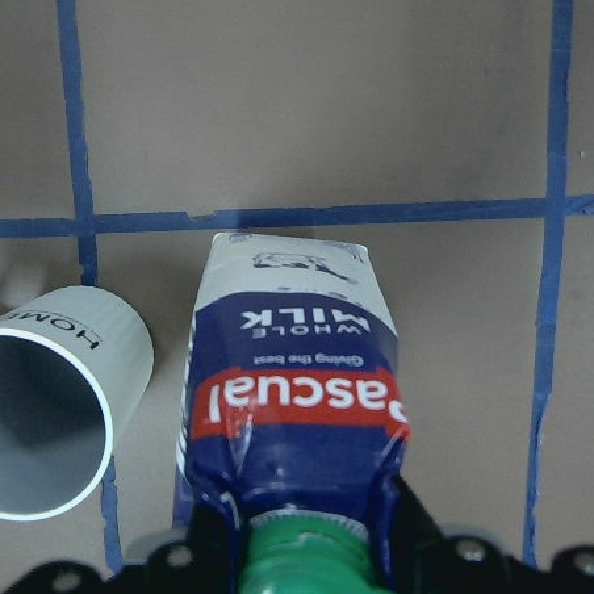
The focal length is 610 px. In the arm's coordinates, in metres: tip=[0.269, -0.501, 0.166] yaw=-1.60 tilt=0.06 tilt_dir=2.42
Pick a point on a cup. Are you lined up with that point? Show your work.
Cup: pixel (21, 400)
Where the gripper would land: (289, 340)
Gap right in the image ≈ -0.140 m
Gap up in the image ≈ -0.026 m
Image right, in the arm's axes = (cos(yaw), sin(yaw)) = (cos(-1.60), sin(-1.60)) = (-0.029, -1.000)
Image up, in the arm's axes = (-sin(yaw), cos(yaw)) = (1.000, -0.029)
Move = gap right * image right + gap up * image up = -0.140 * (-0.029, -1.000) + (-0.026) * (1.000, -0.029) = (-0.022, 0.141) m
Target = tip + move = (0.269, -0.501) + (-0.022, 0.141) = (0.247, -0.360) m
Length of the move = sqrt((-0.022)^2 + 0.141^2) = 0.143 m
Lined up (within 0.02 m)? 0.143 >= 0.02, so no
